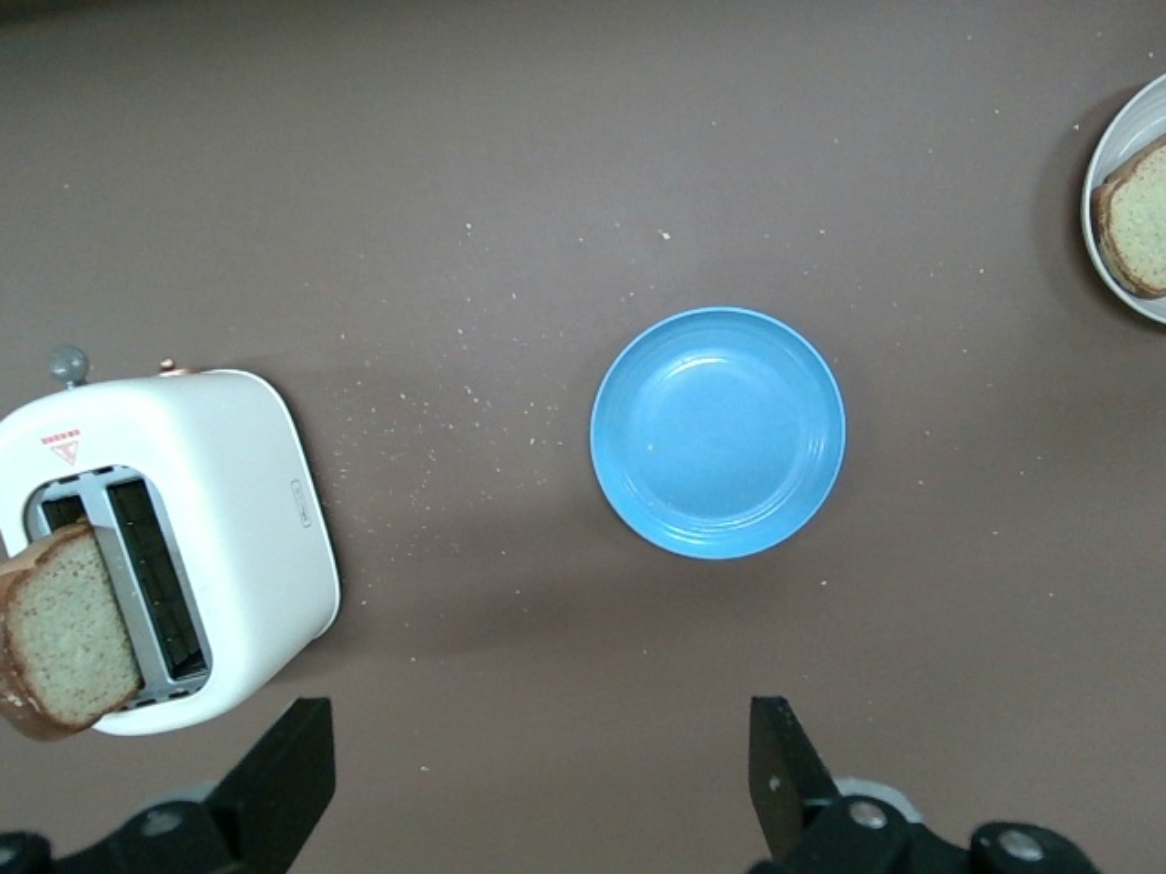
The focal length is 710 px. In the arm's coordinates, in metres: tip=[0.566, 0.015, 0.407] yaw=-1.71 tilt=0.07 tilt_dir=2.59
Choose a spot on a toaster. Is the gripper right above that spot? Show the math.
Toaster: pixel (179, 463)
Where the gripper would land: (590, 447)
Offset right in the image: about -0.243 m
Offset up in the image: about 0.017 m, after correcting for the viewing angle (in raw pixels, the point is below the landing spot)
Image right, in the arm's axes = (cos(yaw), sin(yaw)) = (cos(-1.71), sin(-1.71)) = (-0.139, -0.990)
Image up, in the arm's axes = (-sin(yaw), cos(yaw)) = (0.990, -0.139)
Move = offset right * image right + offset up * image up = -0.243 * (-0.139, -0.990) + 0.017 * (0.990, -0.139) = (0.051, 0.238) m
New position = tip + move = (0.566, 0.015) + (0.051, 0.238) = (0.617, 0.253) m
Length of the move = sqrt(0.051^2 + 0.238^2) = 0.243 m
Lined up (within 0.02 m)? 0.243 >= 0.02, so no
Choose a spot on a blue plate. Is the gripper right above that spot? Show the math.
Blue plate: pixel (718, 419)
Where the gripper would land: (590, 447)
Offset right in the image: about 0.102 m
Offset up in the image: about 0.018 m
Image right, in the arm's axes = (cos(yaw), sin(yaw)) = (cos(-1.71), sin(-1.71)) = (-0.139, -0.990)
Image up, in the arm's axes = (-sin(yaw), cos(yaw)) = (0.990, -0.139)
Move = offset right * image right + offset up * image up = 0.102 * (-0.139, -0.990) + 0.018 * (0.990, -0.139) = (0.004, -0.103) m
New position = tip + move = (0.566, 0.015) + (0.004, -0.103) = (0.570, -0.088) m
Length of the move = sqrt(0.004^2 + (-0.103)^2) = 0.103 m
Lined up (within 0.02 m)? 0.103 >= 0.02, so no
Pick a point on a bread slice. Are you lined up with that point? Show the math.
Bread slice: pixel (66, 650)
Where the gripper would land: (590, 447)
Offset right in the image: about -0.289 m
Offset up in the image: about -0.080 m
Image right, in the arm's axes = (cos(yaw), sin(yaw)) = (cos(-1.71), sin(-1.71)) = (-0.139, -0.990)
Image up, in the arm's axes = (-sin(yaw), cos(yaw)) = (0.990, -0.139)
Move = offset right * image right + offset up * image up = -0.289 * (-0.139, -0.990) + (-0.080) * (0.990, -0.139) = (-0.039, 0.297) m
New position = tip + move = (0.566, 0.015) + (-0.039, 0.297) = (0.527, 0.312) m
Length of the move = sqrt((-0.039)^2 + 0.297^2) = 0.300 m
Lined up (within 0.02 m)? 0.300 >= 0.02, so no
